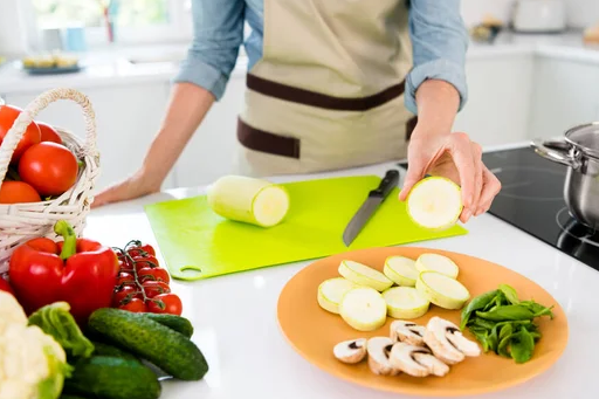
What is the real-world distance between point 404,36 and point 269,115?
14.0 inches

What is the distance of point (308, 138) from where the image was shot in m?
1.47

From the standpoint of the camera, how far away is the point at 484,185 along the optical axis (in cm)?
90

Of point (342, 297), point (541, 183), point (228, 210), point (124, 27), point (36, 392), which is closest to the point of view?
point (36, 392)

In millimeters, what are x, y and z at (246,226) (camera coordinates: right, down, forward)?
(-88, 45, 1085)

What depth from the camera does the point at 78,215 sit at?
80 centimetres

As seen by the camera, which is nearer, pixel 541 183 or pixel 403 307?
pixel 403 307

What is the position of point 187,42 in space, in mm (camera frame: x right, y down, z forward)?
(-491, -689, 2862)

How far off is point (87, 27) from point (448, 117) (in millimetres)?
2092

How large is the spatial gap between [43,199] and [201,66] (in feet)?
2.18

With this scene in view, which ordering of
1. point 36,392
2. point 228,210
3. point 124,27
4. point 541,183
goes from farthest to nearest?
point 124,27 → point 541,183 → point 228,210 → point 36,392

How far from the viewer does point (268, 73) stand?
4.81 ft

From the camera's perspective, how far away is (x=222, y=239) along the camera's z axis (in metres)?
1.03

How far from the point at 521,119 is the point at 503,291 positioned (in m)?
2.28

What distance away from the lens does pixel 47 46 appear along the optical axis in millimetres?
2524

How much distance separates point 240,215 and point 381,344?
445 millimetres

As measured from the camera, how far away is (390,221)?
3.61 ft

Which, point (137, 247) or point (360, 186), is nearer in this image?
point (137, 247)

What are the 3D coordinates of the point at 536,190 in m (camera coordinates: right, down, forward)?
(0.46, -0.02, 1.27)

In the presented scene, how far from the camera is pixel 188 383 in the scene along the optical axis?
0.69 meters

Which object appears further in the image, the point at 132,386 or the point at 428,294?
the point at 428,294

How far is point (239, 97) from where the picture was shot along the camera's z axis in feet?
7.68

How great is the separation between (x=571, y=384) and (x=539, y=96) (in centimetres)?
232
